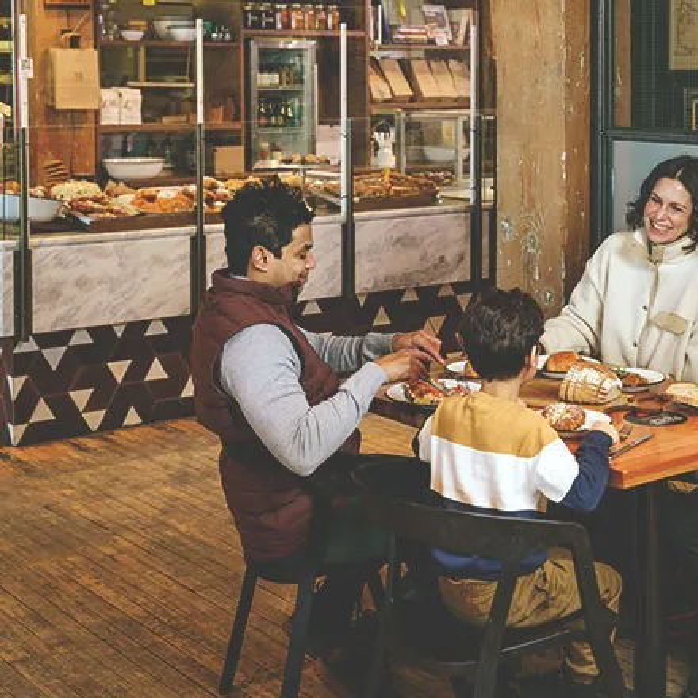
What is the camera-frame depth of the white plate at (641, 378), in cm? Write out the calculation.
Opposite edges: (616, 376), (666, 377)
Real size parallel to the image plane ≈ 13.2 cm
Apparent size = √((666 - 616)² + (377 - 376)²) = 50 px
Focal length ≈ 1480 px
Distance = focal length × real size / apparent size = 1480 × 13.2 / 50 = 390.7 cm
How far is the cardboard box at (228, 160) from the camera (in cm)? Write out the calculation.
Opposite edges: (212, 160), (245, 160)
Real size parallel to the image plane ≈ 15.5 cm
Apparent size = 245 - 212 = 33 px
Distance = focal length × real size / apparent size = 1480 × 15.5 / 33 = 695.2 cm
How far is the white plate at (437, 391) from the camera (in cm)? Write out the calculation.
Opposite edges: (383, 397), (478, 388)
Real size parallel to the image plane ≈ 24.4 cm
Apparent size = √((478 - 383)² + (397 - 388)²) = 95 px
Distance = focal length × real size / apparent size = 1480 × 24.4 / 95 = 380.1 cm
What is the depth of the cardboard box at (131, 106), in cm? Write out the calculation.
Opposite edges: (129, 87), (129, 125)
Real size parallel to the image plane ≈ 19.3 cm
Apparent size = 125 - 87 = 38 px
Distance = focal length × real size / apparent size = 1480 × 19.3 / 38 = 751.7 cm
